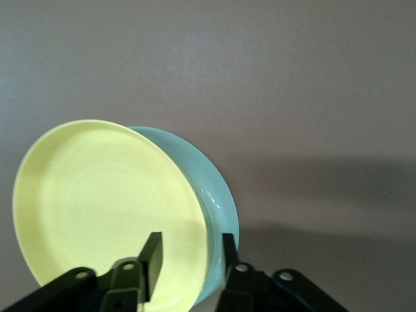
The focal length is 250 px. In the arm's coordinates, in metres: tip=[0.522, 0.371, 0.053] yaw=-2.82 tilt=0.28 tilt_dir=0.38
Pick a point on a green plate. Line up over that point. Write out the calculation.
Green plate: pixel (211, 188)
Spot straight below the gripper: (196, 243)
Offset right in the image ~ 0.005 m
Offset up in the image ~ 0.033 m
Image right, in the arm's axes = (cos(yaw), sin(yaw)) = (cos(-2.82), sin(-2.82)) = (-0.949, -0.316)
Image up, in the arm's axes = (-sin(yaw), cos(yaw)) = (0.316, -0.949)
Move = offset right * image right + offset up * image up = 0.005 * (-0.949, -0.316) + 0.033 * (0.316, -0.949) = (0.006, -0.033) m
Goal = tip + move = (0.522, 0.371) + (0.006, -0.033) = (0.528, 0.338) m
Length of the move = sqrt(0.006**2 + (-0.033)**2) = 0.034 m
Lined up to begin with (within 0.02 m)? 0.034 >= 0.02, so no
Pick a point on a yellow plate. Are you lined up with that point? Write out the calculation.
Yellow plate: pixel (97, 201)
Spot straight below the gripper: (196, 243)
Offset right in the image ~ -0.081 m
Offset up in the image ~ 0.022 m
Image right, in the arm's axes = (cos(yaw), sin(yaw)) = (cos(-2.82), sin(-2.82)) = (-0.949, -0.316)
Image up, in the arm's axes = (-sin(yaw), cos(yaw)) = (0.316, -0.949)
Move = offset right * image right + offset up * image up = -0.081 * (-0.949, -0.316) + 0.022 * (0.316, -0.949) = (0.084, 0.005) m
Goal = tip + move = (0.522, 0.371) + (0.084, 0.005) = (0.606, 0.376) m
Length of the move = sqrt(0.084**2 + 0.005**2) = 0.084 m
Lined up (within 0.02 m)? 0.084 >= 0.02, so no
